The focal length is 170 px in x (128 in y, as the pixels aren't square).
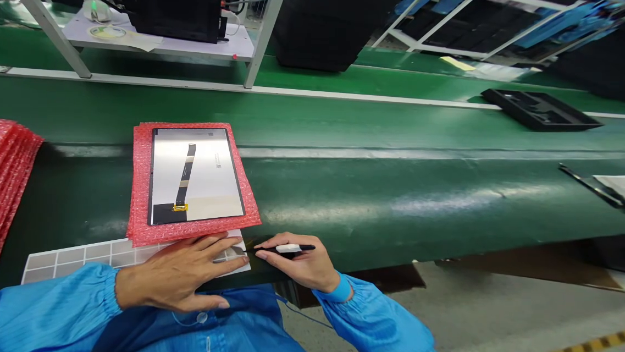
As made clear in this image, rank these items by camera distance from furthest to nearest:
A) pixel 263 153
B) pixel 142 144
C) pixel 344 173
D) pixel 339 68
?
pixel 339 68, pixel 344 173, pixel 263 153, pixel 142 144

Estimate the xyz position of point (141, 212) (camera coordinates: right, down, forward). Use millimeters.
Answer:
(-240, 77, 188)

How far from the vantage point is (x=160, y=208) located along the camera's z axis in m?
0.20

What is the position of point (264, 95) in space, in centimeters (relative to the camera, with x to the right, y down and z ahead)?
(-13.9, -34.3, 54.5)

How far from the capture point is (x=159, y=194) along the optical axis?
209 millimetres

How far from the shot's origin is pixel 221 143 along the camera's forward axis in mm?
311

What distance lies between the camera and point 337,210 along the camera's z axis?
44.5 centimetres

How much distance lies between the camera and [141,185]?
0.20 m

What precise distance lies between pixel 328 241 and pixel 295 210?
0.303 ft

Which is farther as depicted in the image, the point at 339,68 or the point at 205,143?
the point at 339,68

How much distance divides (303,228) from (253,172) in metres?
0.18

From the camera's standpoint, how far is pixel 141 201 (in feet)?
0.63

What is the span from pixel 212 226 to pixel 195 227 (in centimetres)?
2.6

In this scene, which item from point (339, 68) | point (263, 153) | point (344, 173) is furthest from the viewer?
point (339, 68)

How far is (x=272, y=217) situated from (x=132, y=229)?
0.820 ft

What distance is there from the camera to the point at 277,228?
1.169ft

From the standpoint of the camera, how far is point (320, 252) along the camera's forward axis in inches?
11.06

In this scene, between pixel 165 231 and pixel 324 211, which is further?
pixel 324 211

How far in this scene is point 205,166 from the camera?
272mm

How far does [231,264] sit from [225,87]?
2.012 feet

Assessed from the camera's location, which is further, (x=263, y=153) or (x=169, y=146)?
(x=263, y=153)

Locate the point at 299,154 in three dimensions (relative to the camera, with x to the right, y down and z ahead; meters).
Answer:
(-0.028, -0.071, 0.466)

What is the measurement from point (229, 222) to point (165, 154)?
19.7 centimetres
